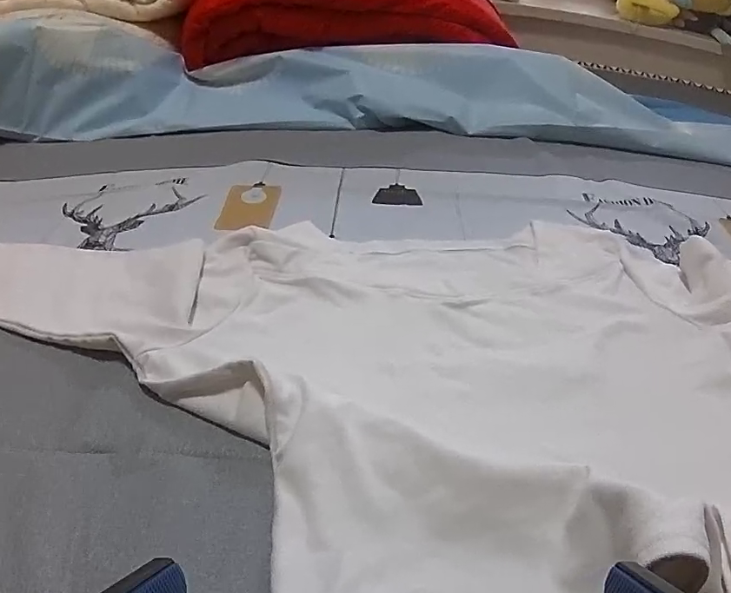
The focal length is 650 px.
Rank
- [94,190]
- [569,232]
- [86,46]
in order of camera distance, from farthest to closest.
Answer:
[86,46]
[94,190]
[569,232]

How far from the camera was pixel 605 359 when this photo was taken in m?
0.486

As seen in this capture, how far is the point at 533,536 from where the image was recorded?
1.111 ft

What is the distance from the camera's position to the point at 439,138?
95.6cm

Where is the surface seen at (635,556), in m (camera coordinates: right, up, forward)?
(0.119, -0.110, 0.247)

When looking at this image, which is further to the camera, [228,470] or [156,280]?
[156,280]

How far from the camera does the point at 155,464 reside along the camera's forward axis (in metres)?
0.392

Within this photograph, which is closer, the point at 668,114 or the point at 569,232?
the point at 569,232

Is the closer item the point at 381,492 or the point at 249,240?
the point at 381,492

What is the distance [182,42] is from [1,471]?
2.812ft

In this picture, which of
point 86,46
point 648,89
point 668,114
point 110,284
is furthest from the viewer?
point 648,89

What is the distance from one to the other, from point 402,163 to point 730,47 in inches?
45.86

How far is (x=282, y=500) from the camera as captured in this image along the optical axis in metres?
0.351

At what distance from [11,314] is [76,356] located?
0.363 ft

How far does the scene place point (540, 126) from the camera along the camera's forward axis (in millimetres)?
954

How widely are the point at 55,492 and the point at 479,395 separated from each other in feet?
0.981

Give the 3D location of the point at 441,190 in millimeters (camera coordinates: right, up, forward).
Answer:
(91, 131, 780)

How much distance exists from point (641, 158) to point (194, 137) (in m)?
0.693

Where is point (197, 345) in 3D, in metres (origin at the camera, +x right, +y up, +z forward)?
(-0.129, -0.036, 0.485)

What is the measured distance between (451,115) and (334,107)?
18.1cm

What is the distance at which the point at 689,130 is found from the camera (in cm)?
106.8

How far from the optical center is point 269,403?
40.6cm

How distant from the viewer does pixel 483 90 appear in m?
0.984
